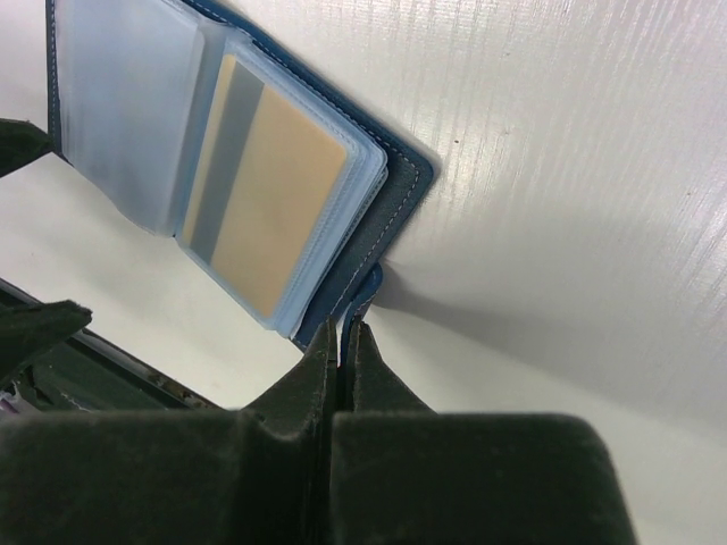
Input: Checking: how far is the spot at pixel [661, 90] from my camera right now?
[A] 290 millimeters [B] 101 millimeters [C] 171 millimeters
Output: [B] 101 millimeters
Input: Please report the distance between the lens and the spot at pixel [81, 115].
[A] 187 millimeters [B] 91 millimeters
Output: [A] 187 millimeters
Input: How far off is the spot at pixel [414, 190] from the spot at pixel [358, 140]?
Output: 23 millimeters.
Input: camera to the spot at pixel [306, 299] distance pls
[A] 28 millimeters [B] 168 millimeters [C] 92 millimeters [D] 50 millimeters
Output: [B] 168 millimeters
